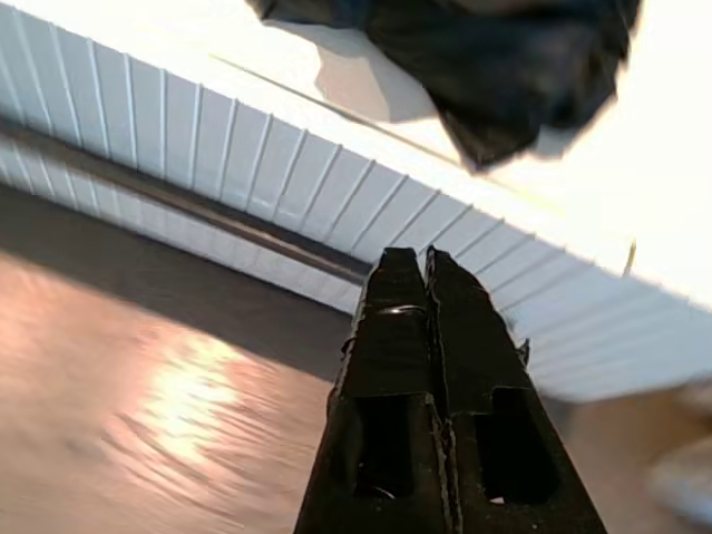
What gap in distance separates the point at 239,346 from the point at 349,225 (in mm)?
319

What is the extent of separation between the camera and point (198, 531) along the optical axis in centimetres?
72.2

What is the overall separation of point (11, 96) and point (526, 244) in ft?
1.19

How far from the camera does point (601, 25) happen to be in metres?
0.40

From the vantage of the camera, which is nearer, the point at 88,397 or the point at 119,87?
the point at 119,87

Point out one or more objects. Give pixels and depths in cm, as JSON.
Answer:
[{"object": "umbrella", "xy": [484, 9], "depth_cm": 39.1}]

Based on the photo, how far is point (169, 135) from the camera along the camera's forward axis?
0.48 m

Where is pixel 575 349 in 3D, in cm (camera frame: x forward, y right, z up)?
(61.0, 18.8, -7.1)

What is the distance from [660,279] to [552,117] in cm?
12.6

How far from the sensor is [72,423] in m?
0.73

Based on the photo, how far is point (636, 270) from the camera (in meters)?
0.46

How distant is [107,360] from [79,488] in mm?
135

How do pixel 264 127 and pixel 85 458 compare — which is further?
pixel 85 458

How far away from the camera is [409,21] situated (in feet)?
1.37

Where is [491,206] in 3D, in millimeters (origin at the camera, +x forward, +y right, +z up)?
(447, 84, 37)

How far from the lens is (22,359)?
0.74 metres

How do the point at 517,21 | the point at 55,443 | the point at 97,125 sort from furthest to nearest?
the point at 55,443 > the point at 97,125 > the point at 517,21

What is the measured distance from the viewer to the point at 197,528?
723 mm
